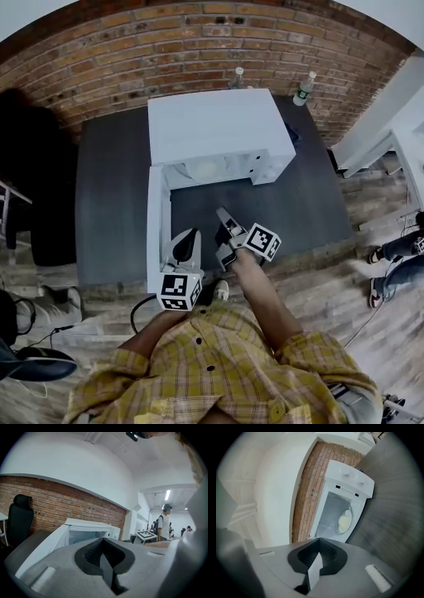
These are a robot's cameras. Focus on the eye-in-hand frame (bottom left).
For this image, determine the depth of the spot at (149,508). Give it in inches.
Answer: 149.1
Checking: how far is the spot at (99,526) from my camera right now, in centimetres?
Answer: 36.3
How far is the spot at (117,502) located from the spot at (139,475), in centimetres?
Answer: 159.6
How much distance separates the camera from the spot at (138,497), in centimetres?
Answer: 126.6
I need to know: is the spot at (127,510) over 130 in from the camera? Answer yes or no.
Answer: No
